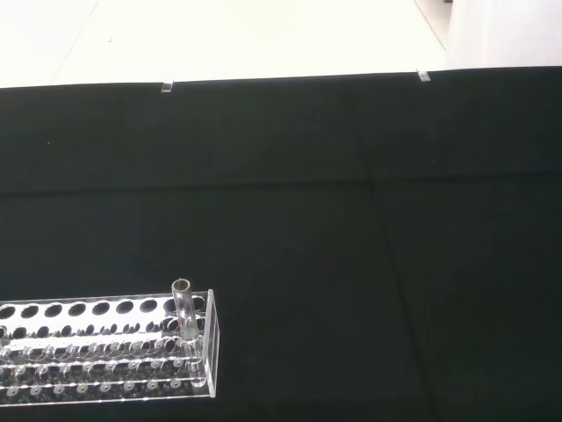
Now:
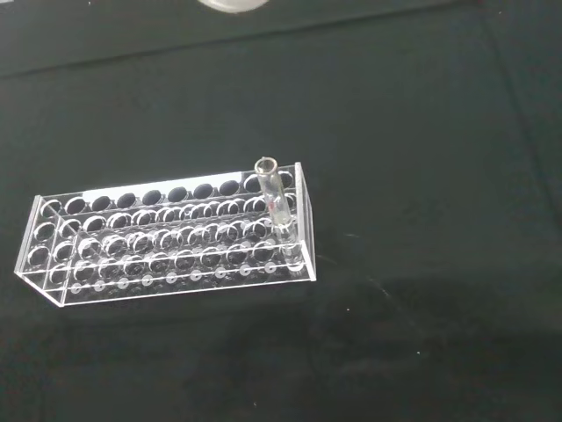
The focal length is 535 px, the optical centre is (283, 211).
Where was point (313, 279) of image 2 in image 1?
[213, 395]
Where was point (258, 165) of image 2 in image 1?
[175, 285]
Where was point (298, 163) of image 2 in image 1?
[210, 290]
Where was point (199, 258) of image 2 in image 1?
[111, 369]
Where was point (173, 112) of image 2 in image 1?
[109, 241]
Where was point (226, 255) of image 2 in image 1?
[136, 368]
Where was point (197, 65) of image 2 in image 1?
[137, 203]
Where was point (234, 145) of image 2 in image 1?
[159, 273]
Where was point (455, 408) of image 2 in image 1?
out of view
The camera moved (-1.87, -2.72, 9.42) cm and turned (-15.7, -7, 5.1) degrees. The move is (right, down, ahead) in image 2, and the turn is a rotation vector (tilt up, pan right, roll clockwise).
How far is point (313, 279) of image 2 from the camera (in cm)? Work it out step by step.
Match in image 1: (213, 395)
Lens distortion: small
Corrected for the turn = (213, 395) rotated by (15.7, 7, -5.1) degrees = (290, 243)
Shift in y = 243 - 279 = -36 px
Pixels from centre = 243 - 211 = 32 px
Depth = (focal length * move down - pixels from centre * move ahead) / shift = (535 * (-2.72) - 32 * 9.42) / (-36) = (-1455.2 - 301.44) / (-36) = -1756.64 / (-36) = 48.8 cm
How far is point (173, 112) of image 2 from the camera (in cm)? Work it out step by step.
Match in image 1: (109, 241)
Lens distortion: small
Corrected for the turn = (109, 241) rotated by (15.7, 7, -5.1) degrees = (173, 106)
Shift in y = 106 - 112 = -6 px, too small to triangulate
Estimated depth: about 63.1 cm
